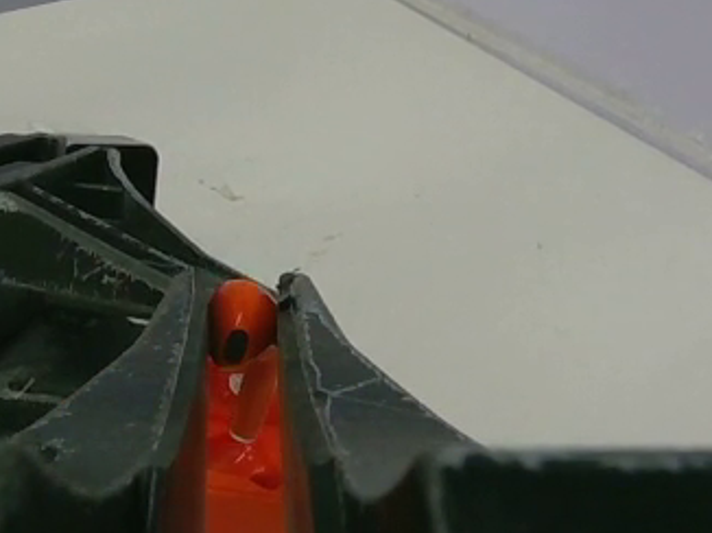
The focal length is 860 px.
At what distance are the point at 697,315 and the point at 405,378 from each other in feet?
0.528

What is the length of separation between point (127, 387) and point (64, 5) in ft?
1.955

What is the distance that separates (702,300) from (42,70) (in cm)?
41.7

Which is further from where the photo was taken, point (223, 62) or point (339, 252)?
point (223, 62)

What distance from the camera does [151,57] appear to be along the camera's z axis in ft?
1.869

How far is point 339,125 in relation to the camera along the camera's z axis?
53.5 cm

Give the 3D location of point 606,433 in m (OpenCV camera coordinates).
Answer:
(0.104, 0.069, 0.380)

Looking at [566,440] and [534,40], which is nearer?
[566,440]

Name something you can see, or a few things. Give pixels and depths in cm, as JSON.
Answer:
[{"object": "red earbud", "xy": [241, 317], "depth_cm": 14.0}]

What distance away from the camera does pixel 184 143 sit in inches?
19.60

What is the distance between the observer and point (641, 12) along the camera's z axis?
0.539 m

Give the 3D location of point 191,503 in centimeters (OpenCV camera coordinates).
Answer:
(-1.7, 2.4, 8.7)

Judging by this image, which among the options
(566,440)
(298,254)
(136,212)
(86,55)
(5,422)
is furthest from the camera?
(86,55)

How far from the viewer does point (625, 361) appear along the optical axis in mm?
415

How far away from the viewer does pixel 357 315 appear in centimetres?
41.1

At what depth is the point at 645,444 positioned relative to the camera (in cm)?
38.0

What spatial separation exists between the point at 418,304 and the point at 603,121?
9.39 inches

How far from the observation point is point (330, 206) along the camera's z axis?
1.548ft
